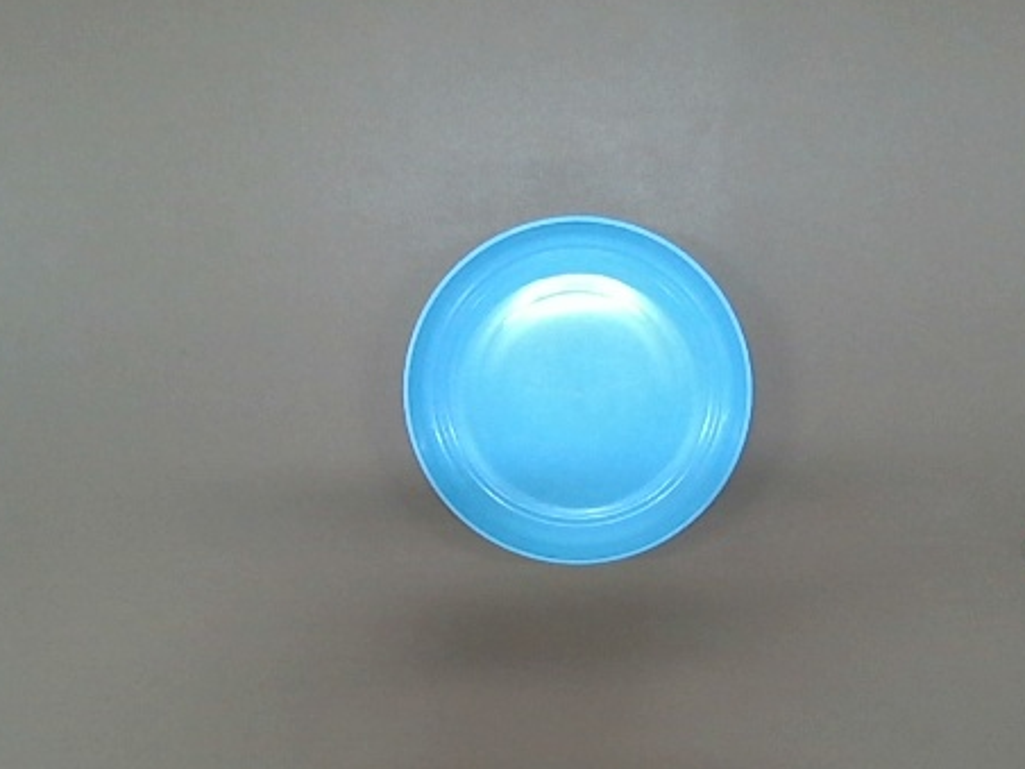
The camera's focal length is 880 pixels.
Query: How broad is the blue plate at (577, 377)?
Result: 19.8 centimeters
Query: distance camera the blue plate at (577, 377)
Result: 51.7 centimeters
